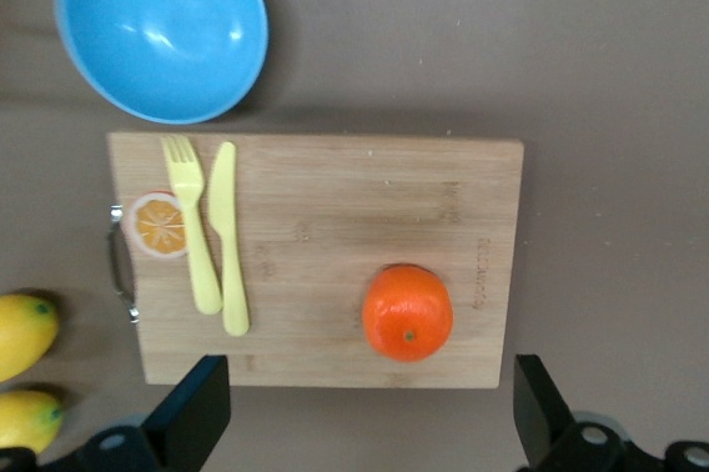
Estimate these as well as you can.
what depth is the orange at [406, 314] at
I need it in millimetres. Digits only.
366
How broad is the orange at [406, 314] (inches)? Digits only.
2.8
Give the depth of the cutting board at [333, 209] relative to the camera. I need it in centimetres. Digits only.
39.8
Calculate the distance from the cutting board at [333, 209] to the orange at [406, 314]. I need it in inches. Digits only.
4.0
